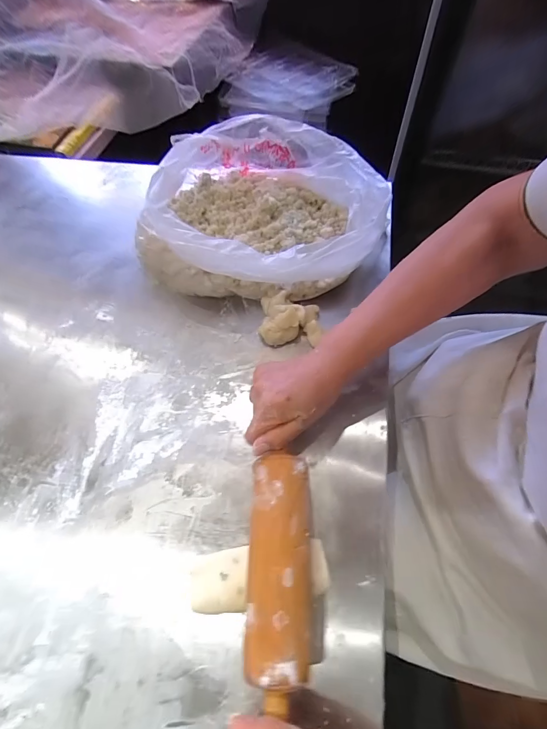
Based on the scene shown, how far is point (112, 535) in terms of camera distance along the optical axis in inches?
14.30

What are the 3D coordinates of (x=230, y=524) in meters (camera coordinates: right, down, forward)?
(-0.045, 0.168, 0.364)

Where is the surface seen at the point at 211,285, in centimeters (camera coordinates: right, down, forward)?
(-8.5, -10.9, 47.7)

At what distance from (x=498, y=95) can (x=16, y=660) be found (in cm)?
115.2

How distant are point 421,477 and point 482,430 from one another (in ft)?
0.332

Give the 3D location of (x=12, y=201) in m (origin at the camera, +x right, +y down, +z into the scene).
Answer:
(-0.503, -0.314, 0.670)

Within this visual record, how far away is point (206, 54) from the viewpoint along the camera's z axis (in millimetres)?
892

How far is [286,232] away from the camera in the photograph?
49.5cm

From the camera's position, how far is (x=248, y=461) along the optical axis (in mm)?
396

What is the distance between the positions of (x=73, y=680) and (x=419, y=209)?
118.2 cm

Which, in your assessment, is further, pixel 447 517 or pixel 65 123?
pixel 65 123

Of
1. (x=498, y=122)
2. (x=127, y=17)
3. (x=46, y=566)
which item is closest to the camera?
(x=46, y=566)

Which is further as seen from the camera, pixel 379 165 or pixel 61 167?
pixel 379 165

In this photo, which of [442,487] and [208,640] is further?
[442,487]

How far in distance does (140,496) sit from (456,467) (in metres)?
0.348

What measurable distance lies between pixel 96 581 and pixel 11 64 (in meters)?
1.192

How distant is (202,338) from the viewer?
19.13 inches

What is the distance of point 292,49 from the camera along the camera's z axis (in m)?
1.063

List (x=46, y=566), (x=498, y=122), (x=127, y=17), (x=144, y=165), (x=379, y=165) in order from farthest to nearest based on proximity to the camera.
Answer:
(x=379, y=165) → (x=127, y=17) → (x=498, y=122) → (x=144, y=165) → (x=46, y=566)

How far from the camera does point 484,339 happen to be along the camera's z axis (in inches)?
18.85

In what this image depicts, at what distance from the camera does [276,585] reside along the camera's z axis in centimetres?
27.6

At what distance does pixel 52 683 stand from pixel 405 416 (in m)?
0.457

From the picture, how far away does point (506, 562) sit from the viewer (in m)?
0.339
